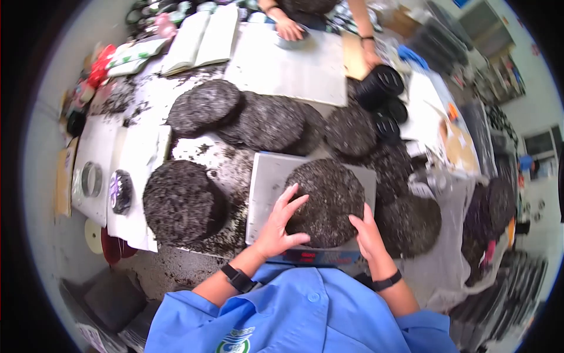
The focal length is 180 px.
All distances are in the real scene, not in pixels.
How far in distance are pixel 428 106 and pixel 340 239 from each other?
82.4 cm

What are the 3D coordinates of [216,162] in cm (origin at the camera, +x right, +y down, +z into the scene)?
(-29.4, -7.0, 59.7)

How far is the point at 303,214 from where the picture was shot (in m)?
0.39

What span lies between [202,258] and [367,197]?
1194 mm

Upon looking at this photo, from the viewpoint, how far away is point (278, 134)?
0.56m

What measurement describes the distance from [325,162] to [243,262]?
0.950 ft

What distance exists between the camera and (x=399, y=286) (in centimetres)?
28.4

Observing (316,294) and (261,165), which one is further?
(261,165)

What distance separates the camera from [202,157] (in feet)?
1.89

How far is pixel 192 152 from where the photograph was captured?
582mm

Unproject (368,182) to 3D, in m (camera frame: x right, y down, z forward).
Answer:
(0.198, 0.001, 0.482)

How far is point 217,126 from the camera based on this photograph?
55.3 cm

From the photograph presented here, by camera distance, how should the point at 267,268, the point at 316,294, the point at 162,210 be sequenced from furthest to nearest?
the point at 267,268 → the point at 162,210 → the point at 316,294

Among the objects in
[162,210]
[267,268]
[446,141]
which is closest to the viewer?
[162,210]

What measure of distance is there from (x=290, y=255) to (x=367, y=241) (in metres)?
0.23

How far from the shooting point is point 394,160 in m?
0.67

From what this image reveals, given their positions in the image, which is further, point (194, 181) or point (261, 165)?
point (261, 165)

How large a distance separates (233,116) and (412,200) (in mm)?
661

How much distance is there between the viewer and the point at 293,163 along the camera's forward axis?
1.462ft

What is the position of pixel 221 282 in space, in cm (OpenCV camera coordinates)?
(-14.6, 18.9, 27.8)

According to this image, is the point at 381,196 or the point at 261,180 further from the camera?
the point at 381,196

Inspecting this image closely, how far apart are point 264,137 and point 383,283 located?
0.52 meters

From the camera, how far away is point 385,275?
31.0 cm
